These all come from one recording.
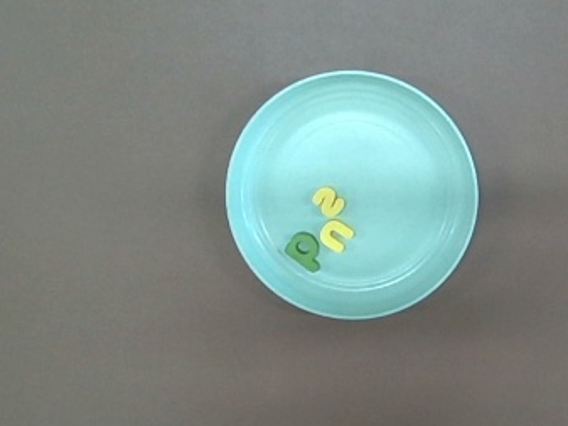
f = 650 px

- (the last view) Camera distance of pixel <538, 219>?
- 0.516 m or so.
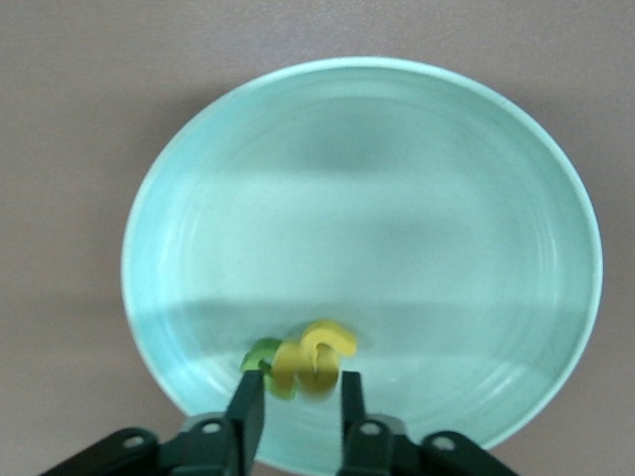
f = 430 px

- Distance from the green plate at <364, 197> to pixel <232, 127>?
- I get 0.061 m.
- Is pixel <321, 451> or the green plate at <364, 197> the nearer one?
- The green plate at <364, 197> is closer to the camera.
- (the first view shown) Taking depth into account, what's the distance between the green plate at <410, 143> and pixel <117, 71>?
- Just about 0.237 m.
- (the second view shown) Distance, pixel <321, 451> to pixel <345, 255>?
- They're about 0.107 m apart.
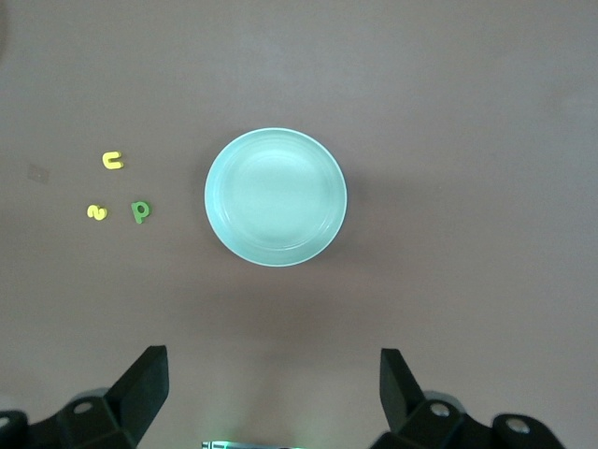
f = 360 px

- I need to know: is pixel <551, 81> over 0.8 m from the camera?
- no
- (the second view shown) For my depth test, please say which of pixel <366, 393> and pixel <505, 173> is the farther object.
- Pixel <366, 393> is the farther one.
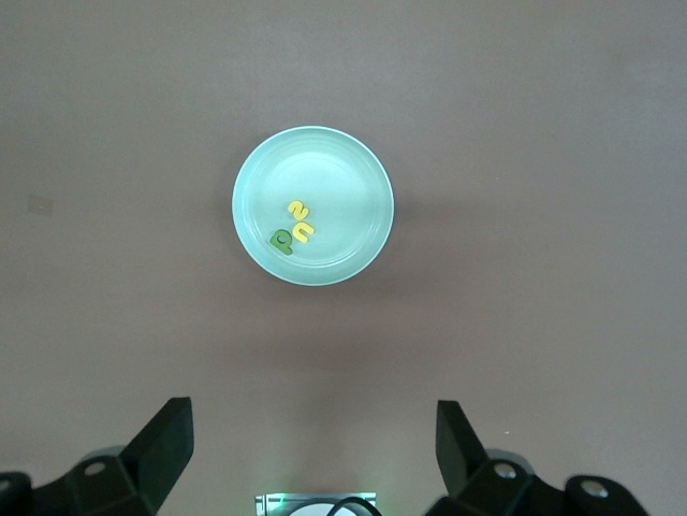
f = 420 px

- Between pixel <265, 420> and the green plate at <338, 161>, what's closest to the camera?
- That would be the green plate at <338, 161>.
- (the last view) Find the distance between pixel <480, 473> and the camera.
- Maybe 0.104 m.
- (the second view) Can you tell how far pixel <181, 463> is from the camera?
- Around 0.100 m.
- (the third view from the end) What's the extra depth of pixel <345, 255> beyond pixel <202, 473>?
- Around 0.102 m, I think.
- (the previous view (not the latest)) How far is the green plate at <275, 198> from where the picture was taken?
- About 0.526 m from the camera.
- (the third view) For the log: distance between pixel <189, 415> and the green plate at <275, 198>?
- approx 0.422 m
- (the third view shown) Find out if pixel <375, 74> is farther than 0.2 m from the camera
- yes
